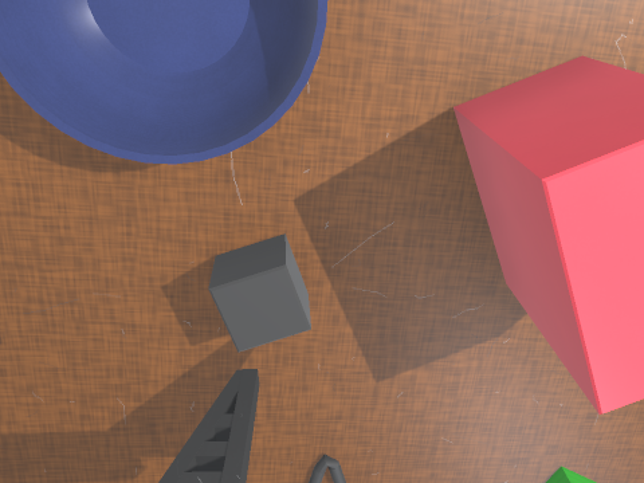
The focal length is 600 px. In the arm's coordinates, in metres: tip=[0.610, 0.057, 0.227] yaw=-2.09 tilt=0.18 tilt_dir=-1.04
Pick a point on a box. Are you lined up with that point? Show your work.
Box: at (619, 222)
Where the gripper would land: (376, 181)
Offset right in the picture ≈ 0.054 m
Offset up in the picture ≈ 0.017 m (measured in the arm's xy plane; from this camera angle, the point appears below the landing spot)
Picture right, in the arm's axes = (cos(yaw), sin(yaw)) = (cos(-2.09), sin(-2.09)) = (-0.496, -0.868)
Picture up, in the arm's axes = (-sin(yaw), cos(yaw)) = (0.868, -0.496)
Move = offset right × picture right + offset up × picture up = 0.054 × (-0.496, -0.868) + 0.017 × (0.868, -0.496) = (-0.012, -0.055) m
Goal = tip + move = (0.610, 0.057) + (-0.012, -0.055) = (0.598, 0.002) m
Distance to move = √((-0.012)² + (-0.055)²) = 0.056 m
Lined up (within 0.02 m)? 0.056 ≥ 0.02, so no
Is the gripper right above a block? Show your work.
Block: at (260, 293)
Where the gripper would land: (376, 181)
Offset right in the picture ≈ -0.049 m
Offset up in the picture ≈ -0.033 m
Picture right, in the arm's axes = (cos(yaw), sin(yaw)) = (cos(-2.09), sin(-2.09)) = (-0.496, -0.868)
Picture up, in the arm's axes = (-sin(yaw), cos(yaw)) = (0.868, -0.496)
Move = offset right × picture right + offset up × picture up = -0.049 × (-0.496, -0.868) + (-0.033) × (0.868, -0.496) = (-0.004, 0.059) m
Goal = tip + move = (0.610, 0.057) + (-0.004, 0.059) = (0.606, 0.116) m
Distance to move = √((-0.004)² + 0.059²) = 0.059 m
Lined up (within 0.02 m)? 0.059 ≥ 0.02, so no
